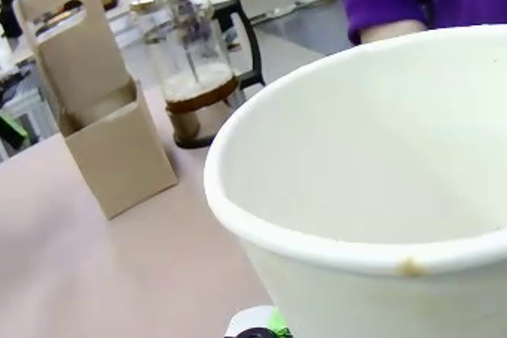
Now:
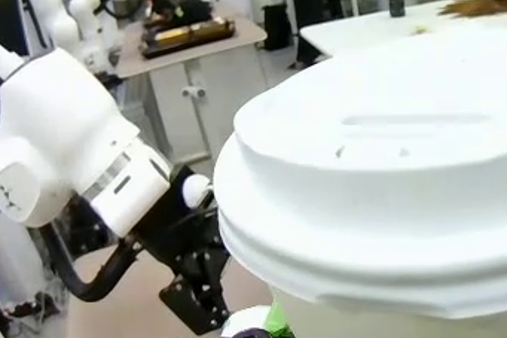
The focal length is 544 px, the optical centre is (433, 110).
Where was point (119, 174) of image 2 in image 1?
out of view
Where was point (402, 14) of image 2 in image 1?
out of view
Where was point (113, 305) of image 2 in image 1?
out of view
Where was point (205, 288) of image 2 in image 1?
out of view
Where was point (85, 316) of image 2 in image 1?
out of view
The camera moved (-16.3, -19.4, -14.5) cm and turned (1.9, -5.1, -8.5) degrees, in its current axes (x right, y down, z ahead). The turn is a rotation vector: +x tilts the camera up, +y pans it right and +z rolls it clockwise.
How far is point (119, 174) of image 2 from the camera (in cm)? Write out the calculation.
Same point in image 1: out of view, so can't triangulate
Depth ≈ 41.5 cm
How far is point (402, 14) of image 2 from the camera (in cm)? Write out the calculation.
Same point in image 1: out of view, so can't triangulate
Depth ≈ 206.6 cm
